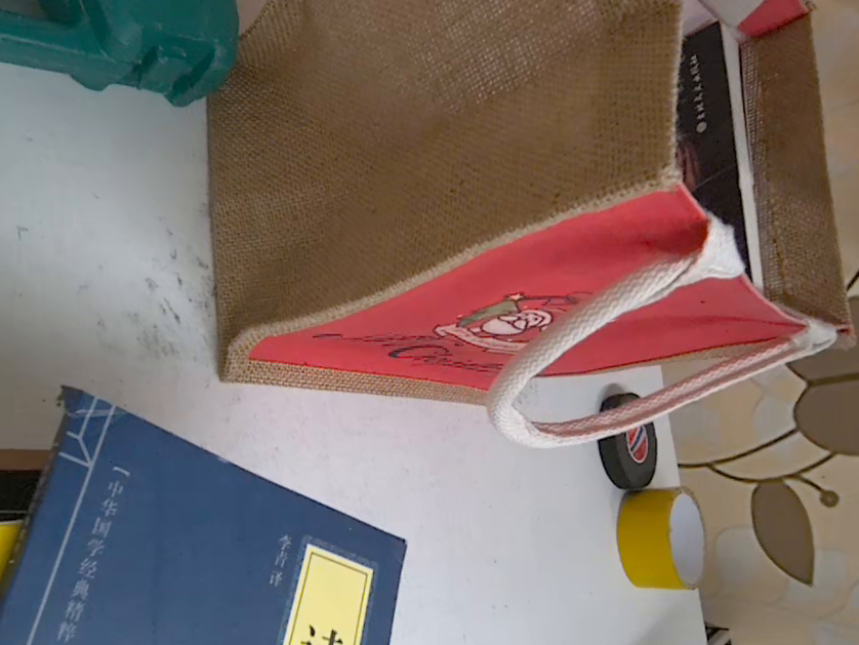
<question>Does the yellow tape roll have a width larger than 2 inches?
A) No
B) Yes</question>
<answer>B</answer>
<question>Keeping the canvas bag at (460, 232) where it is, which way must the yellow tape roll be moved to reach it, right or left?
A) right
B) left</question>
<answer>B</answer>
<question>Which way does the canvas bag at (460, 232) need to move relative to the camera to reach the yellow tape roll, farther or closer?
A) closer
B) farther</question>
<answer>B</answer>
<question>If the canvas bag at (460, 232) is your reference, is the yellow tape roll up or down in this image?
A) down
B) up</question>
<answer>A</answer>
